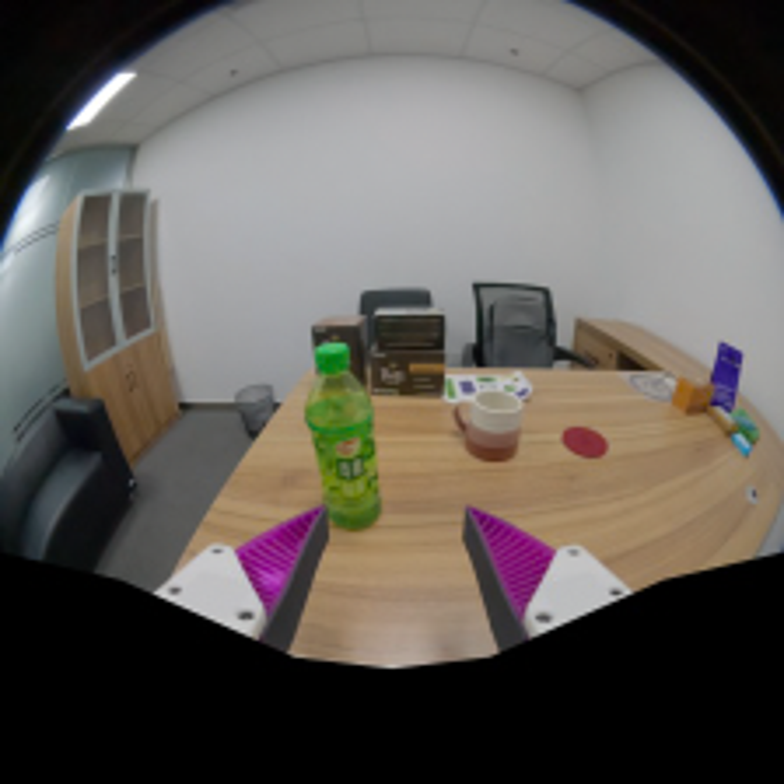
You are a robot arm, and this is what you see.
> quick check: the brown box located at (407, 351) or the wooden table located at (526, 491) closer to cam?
The wooden table, by the look of it.
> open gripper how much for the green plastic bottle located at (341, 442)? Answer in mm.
I'd say 55 mm.
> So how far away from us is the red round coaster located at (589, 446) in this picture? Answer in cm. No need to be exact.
Approximately 42 cm.
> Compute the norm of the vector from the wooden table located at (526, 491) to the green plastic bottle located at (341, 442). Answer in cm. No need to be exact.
Just about 25 cm.
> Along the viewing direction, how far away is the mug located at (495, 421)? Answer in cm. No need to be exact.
Its depth is about 39 cm.
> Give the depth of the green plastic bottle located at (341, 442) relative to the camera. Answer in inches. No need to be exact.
10 in or so.
